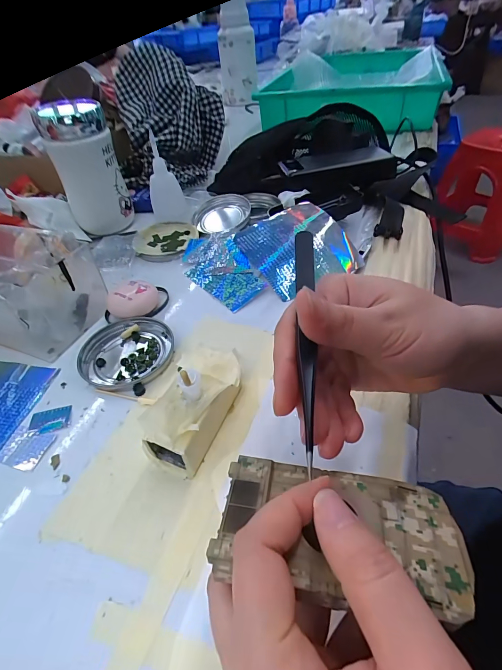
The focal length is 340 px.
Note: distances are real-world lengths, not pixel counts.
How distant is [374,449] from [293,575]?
0.120 metres

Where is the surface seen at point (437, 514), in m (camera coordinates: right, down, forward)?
(0.079, 0.076, 0.144)

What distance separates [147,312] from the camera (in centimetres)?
32.5

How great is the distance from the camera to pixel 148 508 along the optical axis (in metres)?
0.206

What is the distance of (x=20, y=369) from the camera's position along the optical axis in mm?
294

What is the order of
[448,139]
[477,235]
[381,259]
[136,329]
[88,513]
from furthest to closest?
[448,139] → [477,235] → [381,259] → [136,329] → [88,513]

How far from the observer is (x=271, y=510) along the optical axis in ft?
0.424

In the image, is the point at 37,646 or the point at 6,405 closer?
the point at 37,646

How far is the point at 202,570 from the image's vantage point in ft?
0.589

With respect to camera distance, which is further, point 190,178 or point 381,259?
point 190,178

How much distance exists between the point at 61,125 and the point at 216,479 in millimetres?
398

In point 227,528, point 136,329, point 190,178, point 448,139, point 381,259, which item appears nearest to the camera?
point 227,528

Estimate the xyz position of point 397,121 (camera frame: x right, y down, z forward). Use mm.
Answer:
(269, -391, 621)

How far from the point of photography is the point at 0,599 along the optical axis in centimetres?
17.7

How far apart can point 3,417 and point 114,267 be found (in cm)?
19.3

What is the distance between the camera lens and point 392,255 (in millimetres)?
366

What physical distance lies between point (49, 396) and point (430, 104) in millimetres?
752

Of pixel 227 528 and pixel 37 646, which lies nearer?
pixel 227 528

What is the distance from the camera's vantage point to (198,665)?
0.154 meters

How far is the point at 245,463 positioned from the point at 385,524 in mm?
65

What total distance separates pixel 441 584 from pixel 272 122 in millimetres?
809

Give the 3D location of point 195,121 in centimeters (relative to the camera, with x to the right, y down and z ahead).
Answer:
(-8.6, -32.9, 52.5)

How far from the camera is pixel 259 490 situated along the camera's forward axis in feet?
0.496
